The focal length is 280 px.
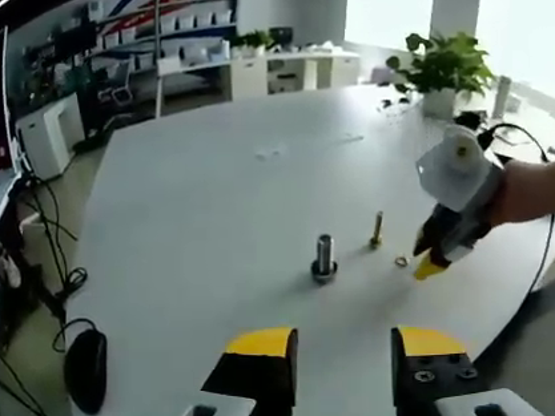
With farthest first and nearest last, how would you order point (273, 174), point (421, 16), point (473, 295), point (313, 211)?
point (421, 16)
point (273, 174)
point (313, 211)
point (473, 295)

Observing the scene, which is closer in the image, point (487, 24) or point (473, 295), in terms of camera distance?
point (473, 295)

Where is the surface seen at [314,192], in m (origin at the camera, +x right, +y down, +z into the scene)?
(0.069, -0.030, 0.523)

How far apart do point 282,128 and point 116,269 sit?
0.595 meters

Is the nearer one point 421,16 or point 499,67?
point 499,67

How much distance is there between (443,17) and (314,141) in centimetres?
254.3

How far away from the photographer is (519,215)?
20.1 cm

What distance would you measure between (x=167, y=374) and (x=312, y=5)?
5.694m

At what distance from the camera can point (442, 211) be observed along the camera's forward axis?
29.6 centimetres

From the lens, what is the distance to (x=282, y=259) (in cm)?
39.0

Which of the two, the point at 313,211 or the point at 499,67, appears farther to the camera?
the point at 499,67

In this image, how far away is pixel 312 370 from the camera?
25.7cm

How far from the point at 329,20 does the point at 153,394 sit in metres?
5.174

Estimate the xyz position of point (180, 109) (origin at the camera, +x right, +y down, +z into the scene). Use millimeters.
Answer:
(-1540, -1457, 3963)

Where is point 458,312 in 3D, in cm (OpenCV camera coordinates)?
(21.6, 13.4, 27.9)

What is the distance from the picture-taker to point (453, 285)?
31.4 cm

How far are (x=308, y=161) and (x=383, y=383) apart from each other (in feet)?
1.591

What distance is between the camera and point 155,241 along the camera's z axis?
0.443 metres

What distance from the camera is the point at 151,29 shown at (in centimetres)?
408.5

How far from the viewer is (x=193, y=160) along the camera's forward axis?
26.54 inches

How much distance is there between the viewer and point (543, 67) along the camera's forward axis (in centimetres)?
134.0

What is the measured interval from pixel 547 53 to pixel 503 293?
8.325 feet

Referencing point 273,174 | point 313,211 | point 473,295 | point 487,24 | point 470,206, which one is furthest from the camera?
point 487,24
